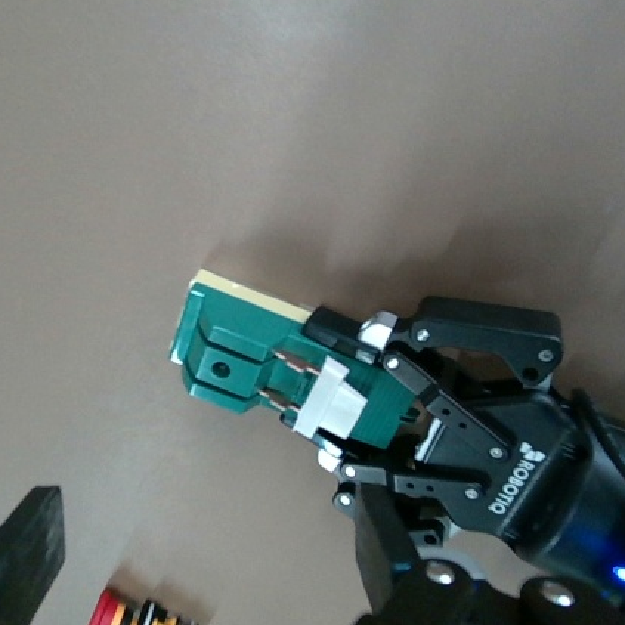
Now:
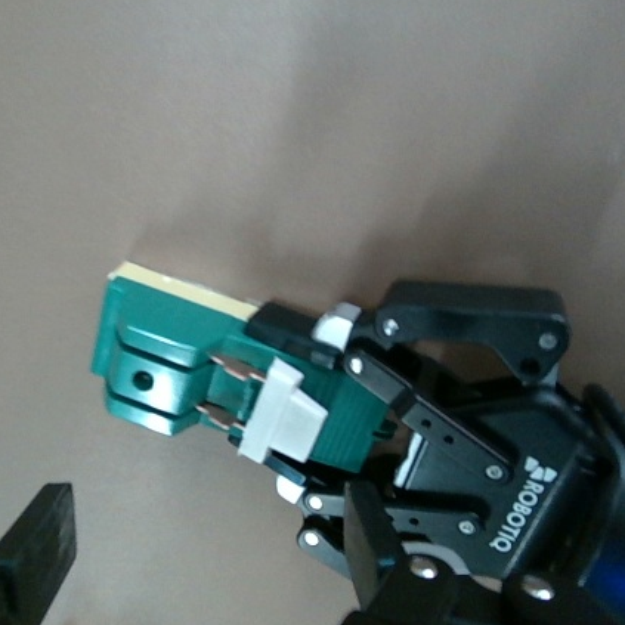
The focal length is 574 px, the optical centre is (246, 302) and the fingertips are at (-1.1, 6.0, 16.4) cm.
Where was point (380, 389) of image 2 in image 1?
[411, 383]
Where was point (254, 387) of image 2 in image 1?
[308, 378]
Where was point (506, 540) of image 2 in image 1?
[501, 504]
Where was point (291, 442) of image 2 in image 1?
[336, 423]
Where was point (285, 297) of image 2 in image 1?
[333, 302]
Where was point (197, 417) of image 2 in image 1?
[258, 399]
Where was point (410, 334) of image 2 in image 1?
[437, 341]
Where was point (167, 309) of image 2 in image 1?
[240, 312]
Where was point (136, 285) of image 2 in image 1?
[213, 291]
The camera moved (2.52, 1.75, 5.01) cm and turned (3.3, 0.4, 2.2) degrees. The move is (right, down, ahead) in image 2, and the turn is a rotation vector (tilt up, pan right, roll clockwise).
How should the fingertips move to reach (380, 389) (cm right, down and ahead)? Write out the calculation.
Same point in image 1: (411, 383)
Lens distortion: small
Without the rotation = (411, 383) rotated by (-3.3, -0.4, -2.2) degrees = (412, 410)
Shift in x = 412 - 380 = 32 px
Pixels from centre = 412 - 246 = 166 px
Depth = (focal length * move right - pixels from centre * move ahead) / shift = (574 * 2.52 - 166 * 5.01) / 32 = (1446.48 - 831.66) / 32 = 614.82 / 32 = 19.2 cm
Right of the camera = (x - centre x) * depth / focal length = (380 - 246) * 19.2 / 574 = 4.5 cm
Down from the camera = (y - centre y) * depth / focal length = (389 - 302) * 19.2 / 574 = 2.9 cm
Offset = (right, down, depth) - fingertips = (4.5, 2.9, 19.2) - (-1.1, 6.0, 16.4) = (5.6, -3.1, 2.8) cm
Between the fingers? no
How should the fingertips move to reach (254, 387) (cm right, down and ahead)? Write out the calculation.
Same point in image 1: (308, 378)
Lens distortion: small
Without the rotation = (308, 378) rotated by (-3.3, -0.4, -2.2) degrees = (308, 409)
Shift in x = 308 - 254 = 54 px
Pixels from centre = 308 - 246 = 62 px
Depth = (focal length * move right - pixels from centre * move ahead) / shift = (574 * 2.52 - 62 * 5.01) / 54 = (1446.48 - 310.62) / 54 = 1135.86 / 54 = 21.0 cm
Right of the camera = (x - centre x) * depth / focal length = (254 - 246) * 21.0 / 574 = 0.3 cm
Down from the camera = (y - centre y) * depth / focal length = (387 - 302) * 21.0 / 574 = 3.1 cm
Offset = (right, down, depth) - fingertips = (0.3, 3.1, 21.0) - (-1.1, 6.0, 16.4) = (1.4, -2.9, 4.6) cm
Between the fingers? no
